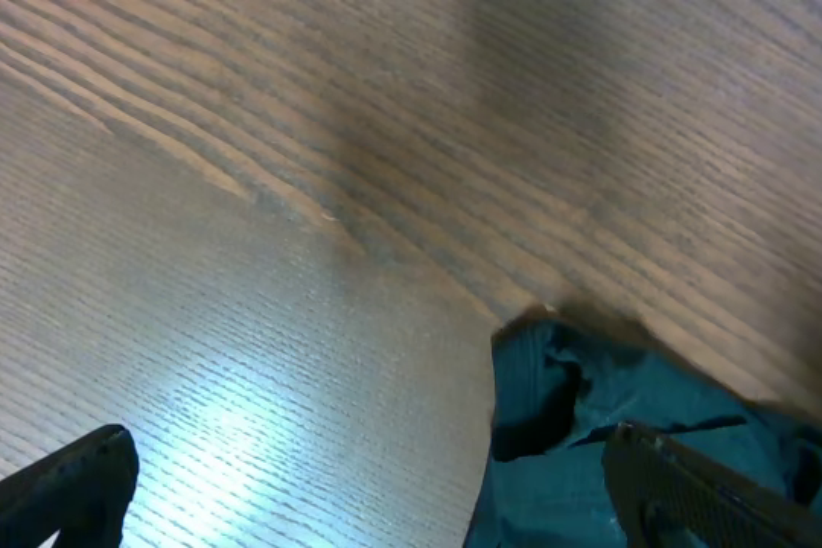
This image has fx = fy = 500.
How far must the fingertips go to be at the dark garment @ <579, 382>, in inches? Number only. 6.6
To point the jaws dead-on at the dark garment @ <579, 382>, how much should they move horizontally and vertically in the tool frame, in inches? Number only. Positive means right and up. 3.8, -2.9
